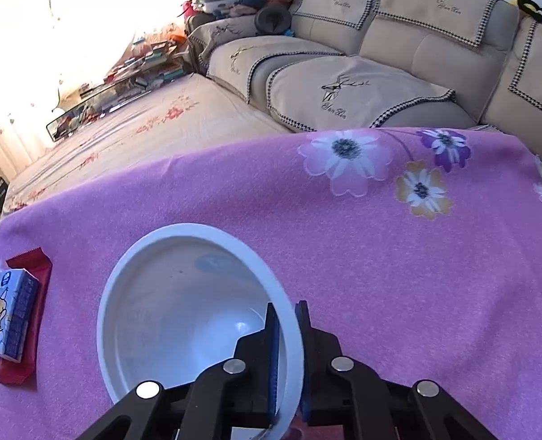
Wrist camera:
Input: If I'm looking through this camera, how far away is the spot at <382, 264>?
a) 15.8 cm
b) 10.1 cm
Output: a
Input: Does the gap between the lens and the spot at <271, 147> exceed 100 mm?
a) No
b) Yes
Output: b
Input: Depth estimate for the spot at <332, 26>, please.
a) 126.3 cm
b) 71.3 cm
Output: a
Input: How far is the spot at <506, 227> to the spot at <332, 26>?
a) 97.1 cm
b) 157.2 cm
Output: b
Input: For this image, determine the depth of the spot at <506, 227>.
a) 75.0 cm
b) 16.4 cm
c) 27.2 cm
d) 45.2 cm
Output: b
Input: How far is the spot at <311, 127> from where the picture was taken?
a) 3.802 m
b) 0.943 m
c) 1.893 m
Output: b
